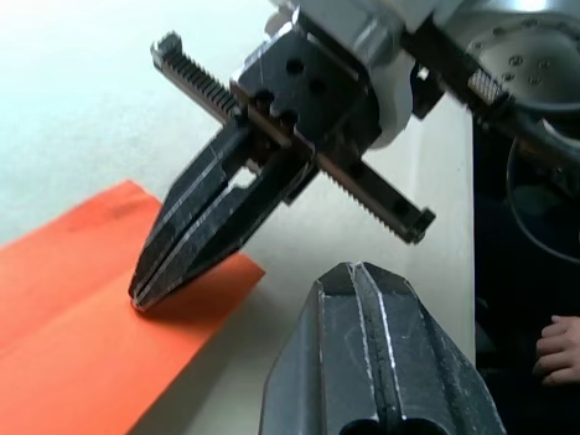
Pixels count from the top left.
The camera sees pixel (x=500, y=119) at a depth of 14.6 cm.
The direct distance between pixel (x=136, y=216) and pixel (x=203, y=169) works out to 5.0 cm.
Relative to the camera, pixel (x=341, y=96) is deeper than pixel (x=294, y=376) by 8.6 cm.
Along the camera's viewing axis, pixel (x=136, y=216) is 19.0 cm out.
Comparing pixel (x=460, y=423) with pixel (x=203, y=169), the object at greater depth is pixel (x=203, y=169).
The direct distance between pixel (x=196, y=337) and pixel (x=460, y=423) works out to 11.3 cm.
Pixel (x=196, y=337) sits 15.9 cm from the camera.
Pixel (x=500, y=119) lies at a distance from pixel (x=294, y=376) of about 11.5 cm.
